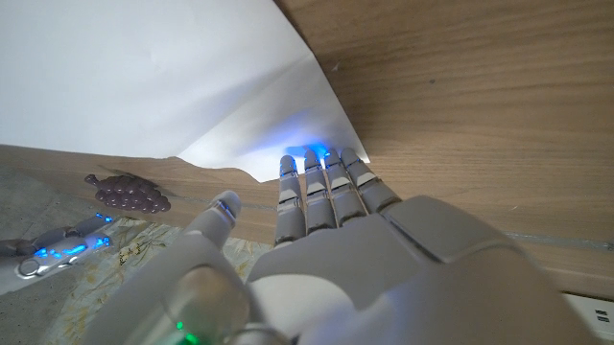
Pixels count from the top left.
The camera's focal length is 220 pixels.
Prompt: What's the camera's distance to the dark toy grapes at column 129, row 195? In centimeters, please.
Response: Approx. 35.8 cm.

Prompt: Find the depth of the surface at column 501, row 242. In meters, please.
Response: Approx. 0.057 m.

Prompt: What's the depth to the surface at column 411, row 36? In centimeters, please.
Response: Approx. 10.1 cm.

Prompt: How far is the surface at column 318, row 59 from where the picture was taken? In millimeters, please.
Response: Approx. 121 mm.

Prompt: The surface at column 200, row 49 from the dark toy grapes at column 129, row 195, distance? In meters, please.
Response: Approx. 0.333 m.

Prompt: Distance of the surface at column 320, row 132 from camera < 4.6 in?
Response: No.

